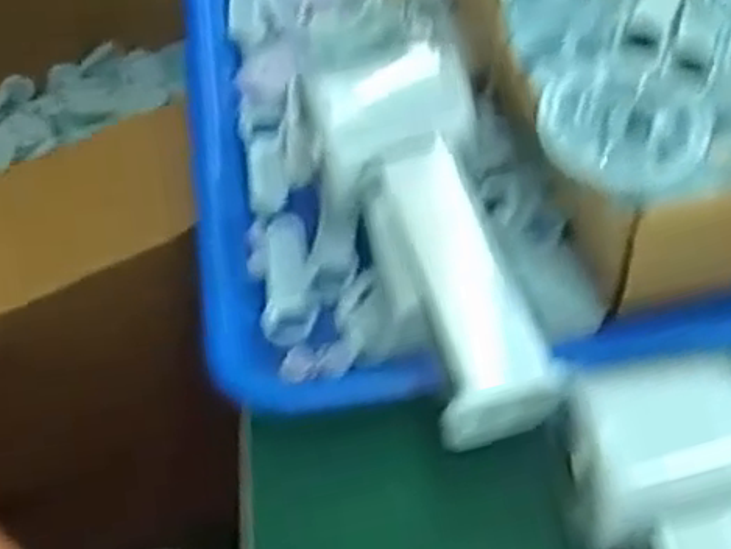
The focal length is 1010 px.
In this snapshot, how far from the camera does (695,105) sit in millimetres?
345

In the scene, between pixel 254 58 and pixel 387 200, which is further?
pixel 254 58

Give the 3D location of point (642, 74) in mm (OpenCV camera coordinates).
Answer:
(98, -71, 350)

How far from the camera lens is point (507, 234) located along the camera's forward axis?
0.384 metres

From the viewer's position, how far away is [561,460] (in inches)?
12.98

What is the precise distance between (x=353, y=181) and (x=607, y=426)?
0.127 m

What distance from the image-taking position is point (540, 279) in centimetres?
37.9

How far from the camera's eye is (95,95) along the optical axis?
36.84 inches

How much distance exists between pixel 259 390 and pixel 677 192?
157 millimetres

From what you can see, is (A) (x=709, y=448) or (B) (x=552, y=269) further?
(B) (x=552, y=269)

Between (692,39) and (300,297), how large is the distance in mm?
176

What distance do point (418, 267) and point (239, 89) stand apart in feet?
0.462

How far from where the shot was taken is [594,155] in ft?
1.091

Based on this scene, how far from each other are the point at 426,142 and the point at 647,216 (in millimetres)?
87

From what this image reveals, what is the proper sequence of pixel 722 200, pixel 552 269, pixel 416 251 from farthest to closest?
pixel 552 269 → pixel 416 251 → pixel 722 200

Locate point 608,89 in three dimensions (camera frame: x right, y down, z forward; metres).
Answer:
(0.085, -0.065, 0.347)

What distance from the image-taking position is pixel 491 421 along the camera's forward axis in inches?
12.84

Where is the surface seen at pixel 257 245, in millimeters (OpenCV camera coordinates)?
(-42, -11, 399)

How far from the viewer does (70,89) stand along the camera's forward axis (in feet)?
3.051

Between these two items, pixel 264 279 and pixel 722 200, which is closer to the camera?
pixel 722 200

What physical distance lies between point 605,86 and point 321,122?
103 mm

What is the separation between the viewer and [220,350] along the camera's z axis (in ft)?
1.206

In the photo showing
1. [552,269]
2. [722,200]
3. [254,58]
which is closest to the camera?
[722,200]
